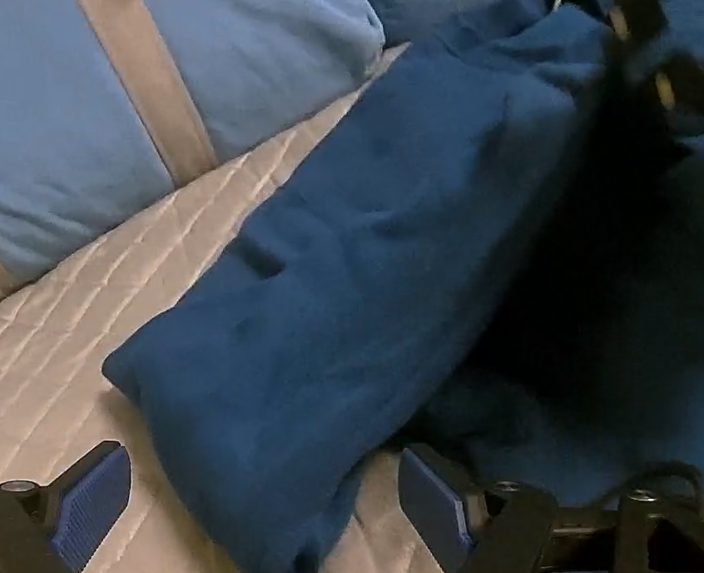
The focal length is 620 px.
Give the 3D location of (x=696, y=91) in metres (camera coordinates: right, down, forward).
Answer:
(0.125, -0.070, 0.189)

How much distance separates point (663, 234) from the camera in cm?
22.7

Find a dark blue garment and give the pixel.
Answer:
(354, 275)

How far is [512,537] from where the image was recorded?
0.085m

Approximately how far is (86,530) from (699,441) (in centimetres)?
16.6

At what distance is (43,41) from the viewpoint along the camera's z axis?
0.386m

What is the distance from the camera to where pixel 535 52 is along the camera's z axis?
392 millimetres

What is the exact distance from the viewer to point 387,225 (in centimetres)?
28.1

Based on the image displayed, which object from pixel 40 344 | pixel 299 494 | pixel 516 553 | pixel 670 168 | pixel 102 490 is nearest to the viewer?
pixel 516 553

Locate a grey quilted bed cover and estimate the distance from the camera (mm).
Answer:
(121, 275), 422 mm

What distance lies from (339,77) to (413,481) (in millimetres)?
408

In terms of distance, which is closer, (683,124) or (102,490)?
(102,490)

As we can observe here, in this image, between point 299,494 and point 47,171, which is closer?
point 299,494

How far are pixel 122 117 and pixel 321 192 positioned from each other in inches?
6.72

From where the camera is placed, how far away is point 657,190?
24.3 centimetres

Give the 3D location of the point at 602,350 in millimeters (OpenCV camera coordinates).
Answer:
(89, 21, 207)

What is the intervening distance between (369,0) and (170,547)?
1.449ft

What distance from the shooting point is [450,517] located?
10.5cm

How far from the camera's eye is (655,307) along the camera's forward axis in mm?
207
